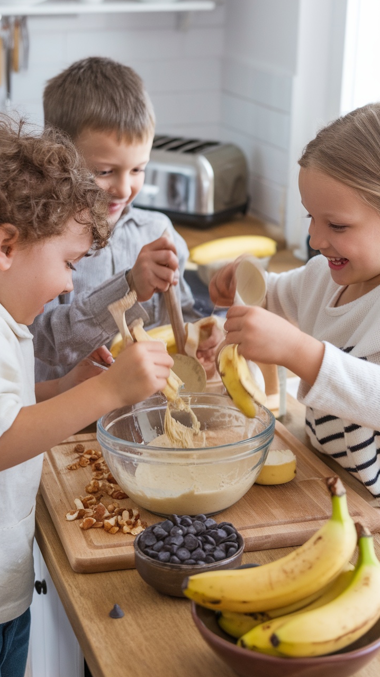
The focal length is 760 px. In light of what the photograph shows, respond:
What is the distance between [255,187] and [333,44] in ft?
2.06

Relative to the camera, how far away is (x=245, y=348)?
972 millimetres

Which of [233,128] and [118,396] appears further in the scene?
[233,128]

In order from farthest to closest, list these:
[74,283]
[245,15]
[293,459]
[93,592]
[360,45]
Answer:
[245,15], [360,45], [74,283], [293,459], [93,592]

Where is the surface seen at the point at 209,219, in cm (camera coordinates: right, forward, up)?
(7, 259, 41)

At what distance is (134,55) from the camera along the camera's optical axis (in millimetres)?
2796

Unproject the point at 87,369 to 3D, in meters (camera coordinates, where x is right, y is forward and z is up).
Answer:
(-0.17, 1.22, -0.05)

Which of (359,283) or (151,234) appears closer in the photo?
(359,283)

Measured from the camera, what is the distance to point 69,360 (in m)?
1.48

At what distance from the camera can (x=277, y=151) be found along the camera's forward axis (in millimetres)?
2587

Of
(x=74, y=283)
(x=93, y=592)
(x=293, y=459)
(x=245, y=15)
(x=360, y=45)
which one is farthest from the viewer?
(x=245, y=15)

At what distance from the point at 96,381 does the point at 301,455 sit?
40 centimetres

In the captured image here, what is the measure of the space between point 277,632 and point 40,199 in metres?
0.57

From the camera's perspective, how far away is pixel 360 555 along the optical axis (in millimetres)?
677

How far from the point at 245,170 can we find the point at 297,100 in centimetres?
34

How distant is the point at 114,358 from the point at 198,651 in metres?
0.65

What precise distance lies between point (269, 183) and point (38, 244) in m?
1.87

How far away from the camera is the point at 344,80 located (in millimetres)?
2262

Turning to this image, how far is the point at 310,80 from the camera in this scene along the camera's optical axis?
2393 mm

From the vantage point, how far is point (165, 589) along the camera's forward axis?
0.80 meters

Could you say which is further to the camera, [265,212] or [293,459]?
[265,212]

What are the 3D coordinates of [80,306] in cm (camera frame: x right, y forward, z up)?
(-20, 139, 6)

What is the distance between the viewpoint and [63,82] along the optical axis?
150 cm
